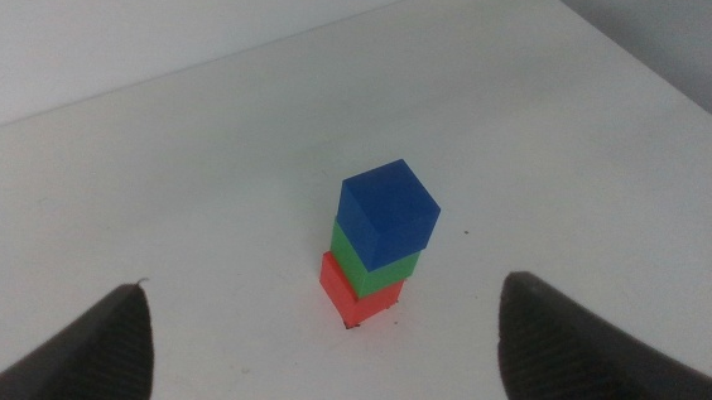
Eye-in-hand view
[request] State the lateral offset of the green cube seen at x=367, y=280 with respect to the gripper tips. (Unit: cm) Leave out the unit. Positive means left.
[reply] -4.2
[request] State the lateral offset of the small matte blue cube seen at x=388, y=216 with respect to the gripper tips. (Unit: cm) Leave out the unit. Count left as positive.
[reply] -5.0
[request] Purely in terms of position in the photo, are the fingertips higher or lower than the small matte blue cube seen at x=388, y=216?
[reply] lower
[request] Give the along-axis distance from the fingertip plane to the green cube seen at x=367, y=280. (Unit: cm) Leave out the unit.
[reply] 27.2
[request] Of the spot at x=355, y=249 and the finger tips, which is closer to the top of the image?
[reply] the spot at x=355, y=249
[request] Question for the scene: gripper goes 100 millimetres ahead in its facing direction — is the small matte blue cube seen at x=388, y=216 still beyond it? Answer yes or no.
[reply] yes
